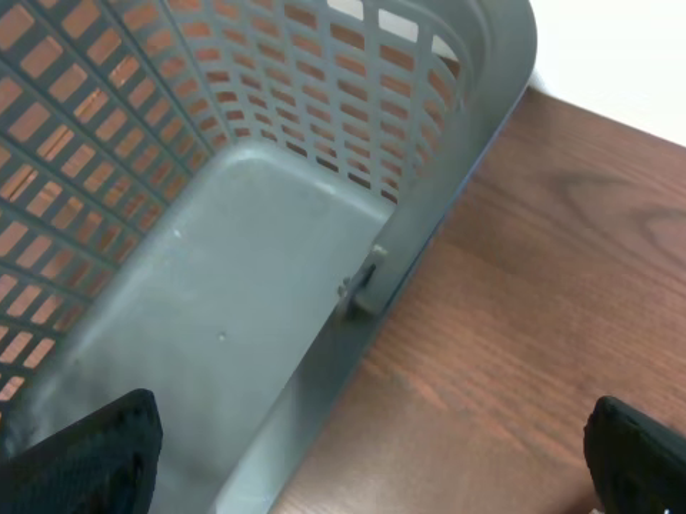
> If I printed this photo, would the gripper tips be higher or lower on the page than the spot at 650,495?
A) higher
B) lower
A)
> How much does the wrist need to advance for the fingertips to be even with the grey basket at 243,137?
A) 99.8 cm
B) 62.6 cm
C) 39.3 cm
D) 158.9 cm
C)
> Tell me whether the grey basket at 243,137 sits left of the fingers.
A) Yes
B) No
A)
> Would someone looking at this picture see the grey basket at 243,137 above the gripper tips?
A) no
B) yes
B)
